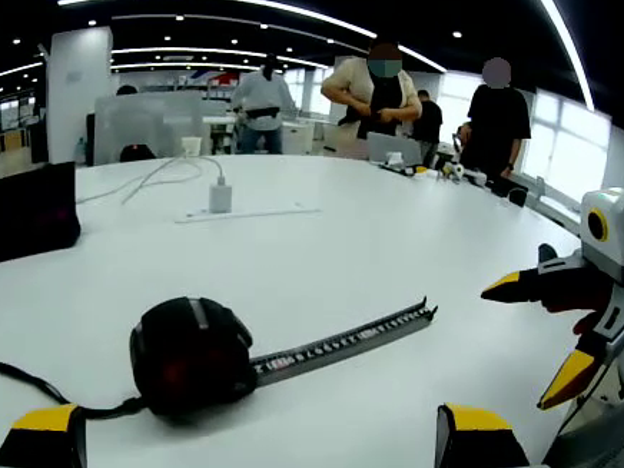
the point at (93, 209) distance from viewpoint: 0.51 metres
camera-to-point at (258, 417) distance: 0.20 metres
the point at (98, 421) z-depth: 0.16 metres
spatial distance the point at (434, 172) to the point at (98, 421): 1.70 metres
